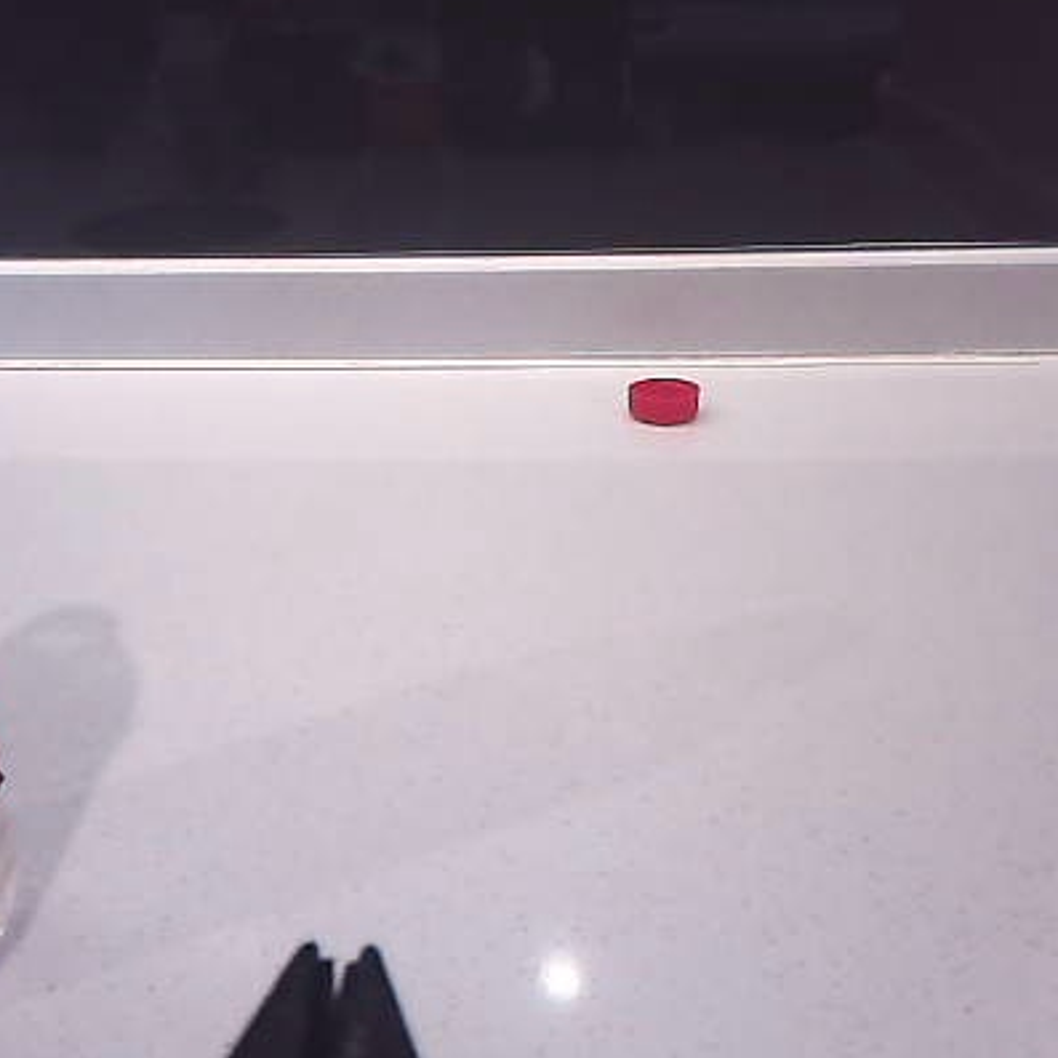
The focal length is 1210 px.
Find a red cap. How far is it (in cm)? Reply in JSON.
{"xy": [664, 403], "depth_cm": 56.2}
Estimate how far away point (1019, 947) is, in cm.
26.0
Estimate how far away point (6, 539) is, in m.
0.461
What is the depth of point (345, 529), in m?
0.464
